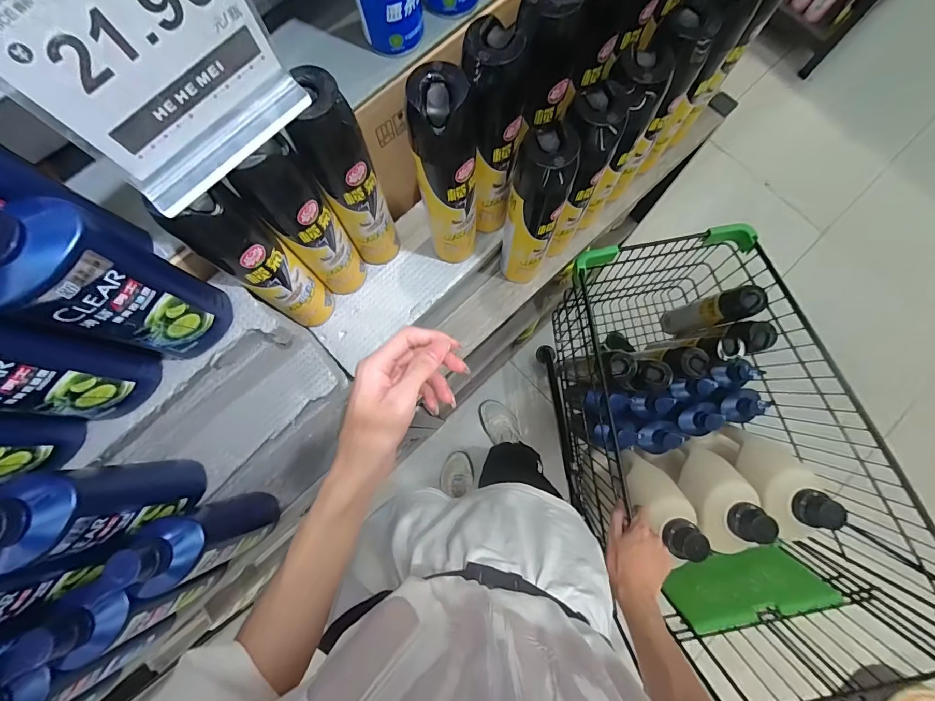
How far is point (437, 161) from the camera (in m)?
0.452
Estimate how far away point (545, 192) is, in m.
0.488
